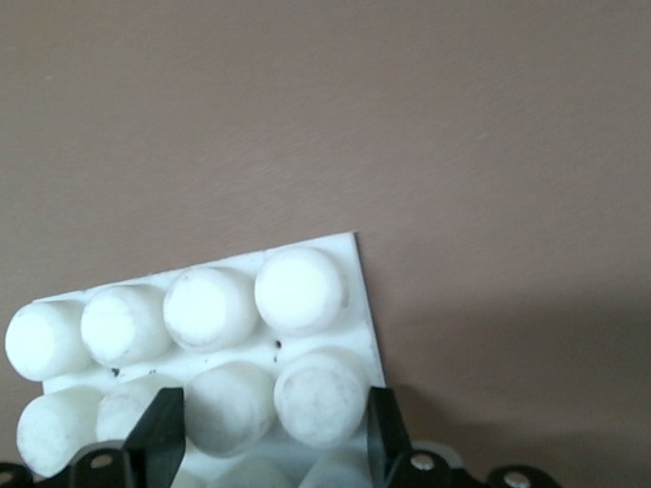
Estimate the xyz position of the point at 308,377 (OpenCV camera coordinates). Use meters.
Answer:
(-0.005, 0.038, 0.146)

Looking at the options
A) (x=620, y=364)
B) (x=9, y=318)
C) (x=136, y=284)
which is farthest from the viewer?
(x=9, y=318)

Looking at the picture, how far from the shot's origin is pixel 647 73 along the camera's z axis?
147 mm

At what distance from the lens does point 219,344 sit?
0.15 metres

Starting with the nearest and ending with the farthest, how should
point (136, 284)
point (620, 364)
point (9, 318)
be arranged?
point (620, 364)
point (136, 284)
point (9, 318)

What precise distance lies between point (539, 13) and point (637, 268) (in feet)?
0.27

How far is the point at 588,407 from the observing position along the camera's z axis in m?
0.15

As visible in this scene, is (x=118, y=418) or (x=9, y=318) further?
(x=9, y=318)

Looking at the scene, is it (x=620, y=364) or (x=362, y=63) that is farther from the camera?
(x=362, y=63)

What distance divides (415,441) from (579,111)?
110 millimetres

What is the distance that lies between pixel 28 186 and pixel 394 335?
6.18 inches

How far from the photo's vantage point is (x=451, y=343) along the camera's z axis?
0.16 meters

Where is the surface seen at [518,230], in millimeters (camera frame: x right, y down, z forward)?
(58, -4, 154)

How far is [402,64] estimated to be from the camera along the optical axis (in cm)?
16.5

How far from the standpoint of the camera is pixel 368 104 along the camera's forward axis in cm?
16.8

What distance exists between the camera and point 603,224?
148 mm

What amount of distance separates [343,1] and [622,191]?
0.11 m

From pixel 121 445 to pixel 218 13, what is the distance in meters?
0.15

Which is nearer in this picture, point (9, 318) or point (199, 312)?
point (199, 312)

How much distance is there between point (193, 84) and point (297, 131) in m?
0.05

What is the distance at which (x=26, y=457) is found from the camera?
0.536 feet

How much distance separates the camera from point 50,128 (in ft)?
0.66

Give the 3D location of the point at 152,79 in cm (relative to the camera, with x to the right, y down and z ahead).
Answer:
(-6.6, -6.3, 18.8)
